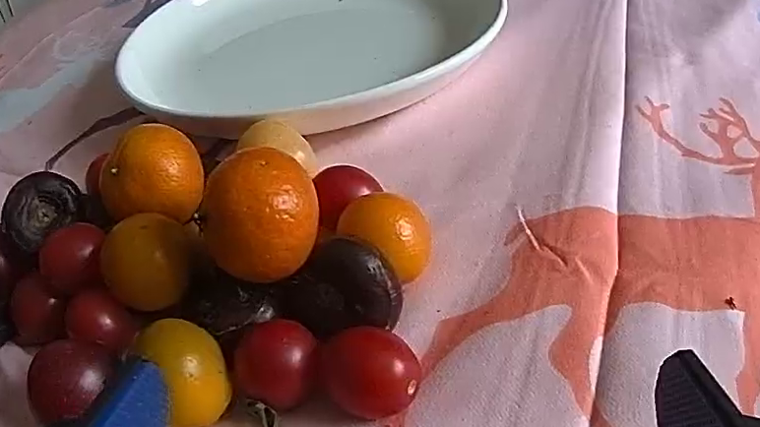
Which direction must the orange at (261, 204) be moved, horizontally, to be centred in the photograph?
=> Right.
Considering only width, is the orange at (261, 204) narrow enough to pass between fingers opened to 0.68 inches? Reply YES or NO.
=> NO.
If the robot picked up the white plate at (326, 39) and carried it to the small red tomato at (370, 372), would that object end up farther from the camera or closer to it than where it started?
=> Closer.
If the orange at (261, 204) stays put, does the white plate at (326, 39) need a nudge closer to the camera or farther from the camera to meet it?
=> Closer.
Does the small red tomato at (370, 372) come in wider than 0.6 inches? Reply YES or NO.
=> YES.
To get to the small red tomato at (370, 372), does the white plate at (326, 39) need to travel up or down in the frame?
=> Down.
